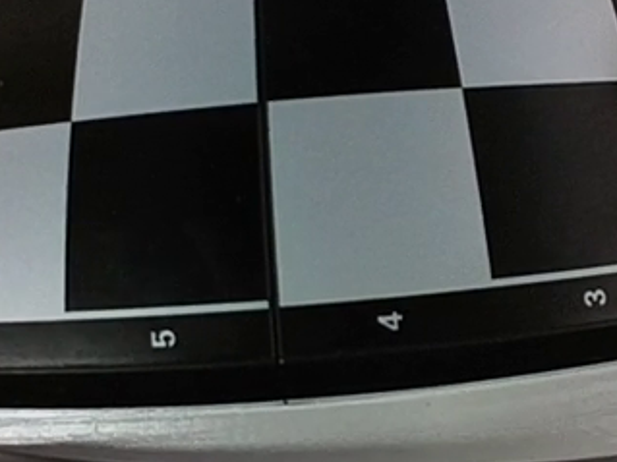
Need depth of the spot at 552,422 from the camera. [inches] 4.1 in
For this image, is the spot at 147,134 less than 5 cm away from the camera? no
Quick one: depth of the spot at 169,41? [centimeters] 10.9 cm
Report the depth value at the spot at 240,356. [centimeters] 9.5 cm
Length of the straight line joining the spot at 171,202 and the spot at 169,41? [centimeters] 2.9 cm
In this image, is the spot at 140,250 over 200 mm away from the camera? no
